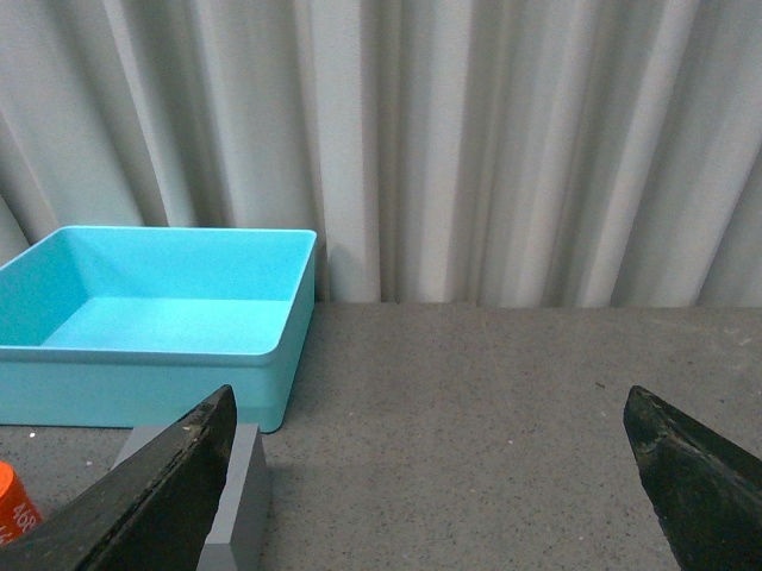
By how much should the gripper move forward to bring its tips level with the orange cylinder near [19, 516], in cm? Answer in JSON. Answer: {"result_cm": 11.4}
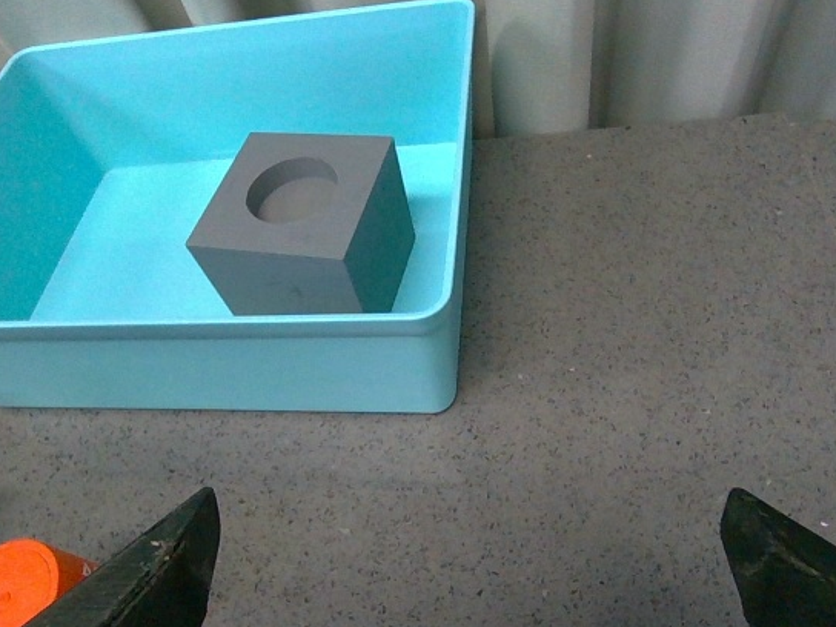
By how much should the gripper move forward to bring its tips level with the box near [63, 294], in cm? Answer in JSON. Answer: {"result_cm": 31.9}
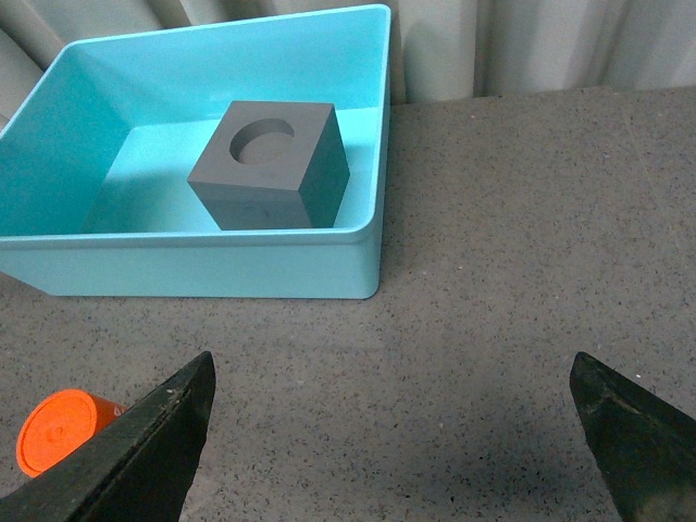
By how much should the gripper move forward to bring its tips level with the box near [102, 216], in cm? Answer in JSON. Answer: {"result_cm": 31.6}
